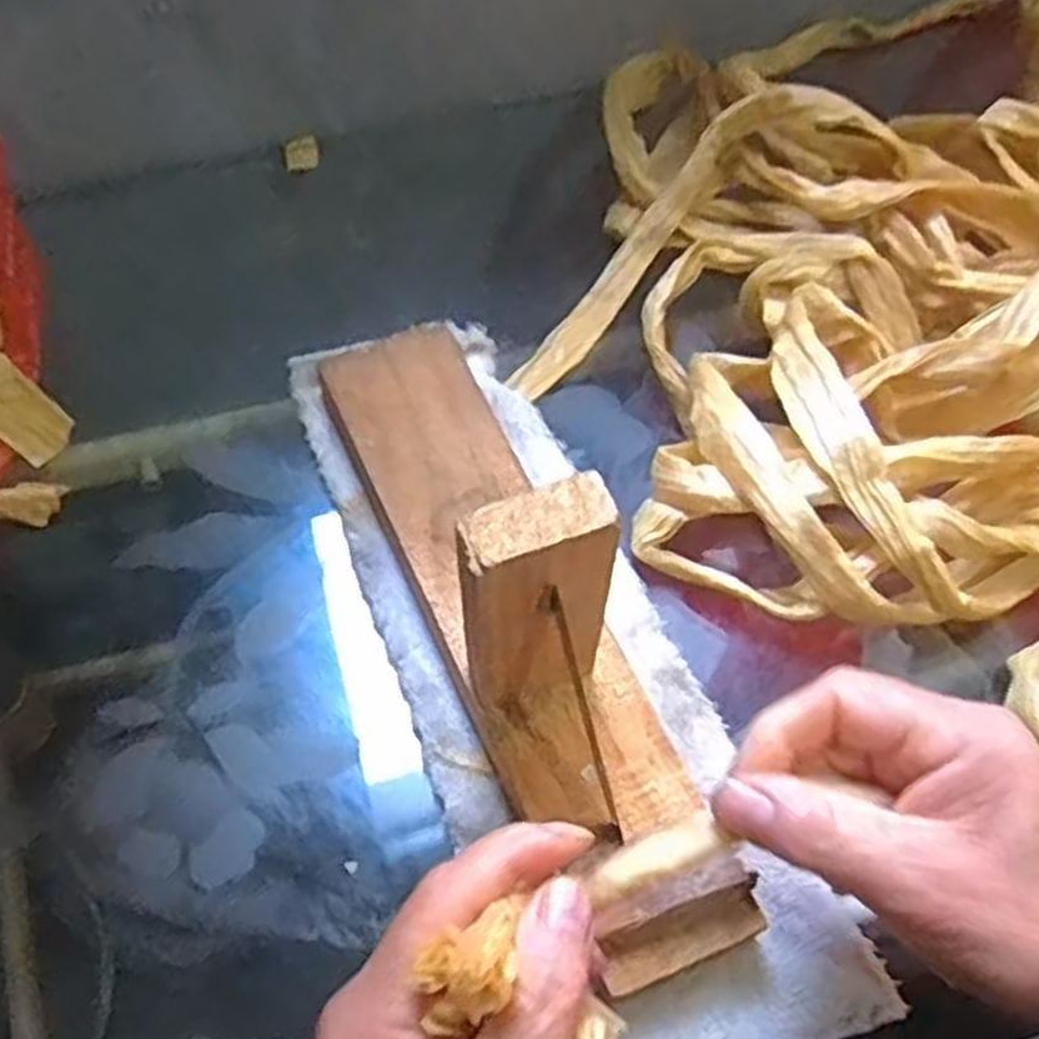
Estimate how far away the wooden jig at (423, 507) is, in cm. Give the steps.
Opposite edges: (360, 347), (699, 966)
Actual size ≈ 23.5 cm
Size in the image = √((699 − 360)² + (966 − 347)²) = 706 px
Focal length ≈ 980 px
Depth = focal length × actual size / size in the image = 980 × 23.5 / 706 = 32.6 cm
